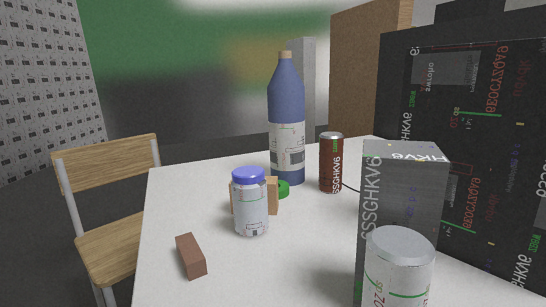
Measured from the camera, the closer of the jar at pixel (250,200) and the bottle at pixel (286,122) is the jar.
The z-distance from the camera to the block at pixel (191,256) is 38.2cm.
Given pixel (462,46) and the can at pixel (330,162), the farther one from the lens is the can at pixel (330,162).
Comparing how far pixel (387,261) and pixel (390,131) are from the camera, the farther is pixel (390,131).
Measured from the camera, pixel (386,143) is 29.5cm away.
